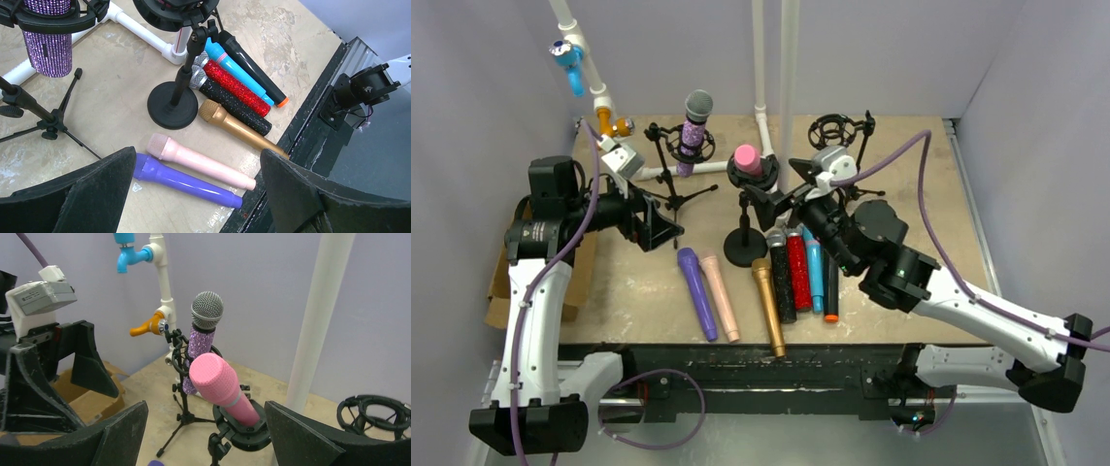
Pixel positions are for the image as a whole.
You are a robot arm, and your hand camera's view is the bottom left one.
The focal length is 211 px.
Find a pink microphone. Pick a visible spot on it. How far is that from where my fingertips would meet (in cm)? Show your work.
Where the fingertips would meet: pixel (205, 404), depth ≈ 14.6 cm
Pink microphone: pixel (220, 386), depth ≈ 20.6 cm
Ahead = object depth − fingertip depth = 20.6 − 14.6 = 6.0 cm
Right of the fingertips ≈ 1.3 cm
Down from the fingertips ≈ -0.3 cm
Distance = √(ahead² + right² + down²) = √(6.0² + 1.3² + (-0.3)²) = 6.1 cm
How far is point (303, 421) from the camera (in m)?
0.096
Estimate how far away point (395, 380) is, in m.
0.544
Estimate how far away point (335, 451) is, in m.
0.066
